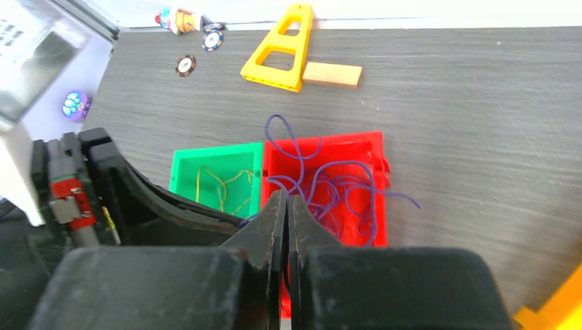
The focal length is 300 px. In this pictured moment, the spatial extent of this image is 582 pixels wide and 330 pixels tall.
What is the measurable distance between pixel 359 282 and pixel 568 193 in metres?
0.345

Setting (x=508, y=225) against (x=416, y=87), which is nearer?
(x=508, y=225)

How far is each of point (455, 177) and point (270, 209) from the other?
263mm

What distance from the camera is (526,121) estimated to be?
29.8 centimetres

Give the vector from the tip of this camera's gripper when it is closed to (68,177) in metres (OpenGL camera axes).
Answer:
(-0.076, 0.013, 0.046)

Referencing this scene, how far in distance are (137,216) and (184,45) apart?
470 millimetres

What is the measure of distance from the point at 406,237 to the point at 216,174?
0.810 feet

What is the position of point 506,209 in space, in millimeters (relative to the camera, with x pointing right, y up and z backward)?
(208, -42, -286)

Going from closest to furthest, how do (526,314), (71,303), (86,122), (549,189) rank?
(71,303) → (526,314) → (549,189) → (86,122)

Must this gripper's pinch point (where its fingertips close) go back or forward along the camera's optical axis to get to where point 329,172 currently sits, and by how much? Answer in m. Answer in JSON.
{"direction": "forward", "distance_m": 0.198}

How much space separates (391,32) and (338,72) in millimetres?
85

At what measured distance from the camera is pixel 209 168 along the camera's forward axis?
0.380 m

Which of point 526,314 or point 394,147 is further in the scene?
point 394,147

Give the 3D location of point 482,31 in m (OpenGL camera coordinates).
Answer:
(0.218, 0.154, -0.337)

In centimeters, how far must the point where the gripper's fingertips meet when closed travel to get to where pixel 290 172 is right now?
19.3

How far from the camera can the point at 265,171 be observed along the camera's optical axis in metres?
0.307

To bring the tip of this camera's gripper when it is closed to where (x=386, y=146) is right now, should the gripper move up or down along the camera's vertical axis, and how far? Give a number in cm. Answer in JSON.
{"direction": "up", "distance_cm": 3.9}

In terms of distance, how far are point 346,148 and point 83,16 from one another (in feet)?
2.054

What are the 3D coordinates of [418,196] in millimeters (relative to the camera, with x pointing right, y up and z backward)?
(136, -33, -318)

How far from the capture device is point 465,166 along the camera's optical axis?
1.013ft

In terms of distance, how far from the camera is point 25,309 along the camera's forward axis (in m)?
0.110

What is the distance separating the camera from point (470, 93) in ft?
1.066

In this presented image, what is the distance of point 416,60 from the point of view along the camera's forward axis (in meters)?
0.358

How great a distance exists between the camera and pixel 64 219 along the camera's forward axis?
10.2cm

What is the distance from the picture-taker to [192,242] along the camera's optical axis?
0.165m

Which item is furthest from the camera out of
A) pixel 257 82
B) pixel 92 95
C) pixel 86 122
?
pixel 92 95

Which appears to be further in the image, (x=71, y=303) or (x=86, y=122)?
(x=86, y=122)
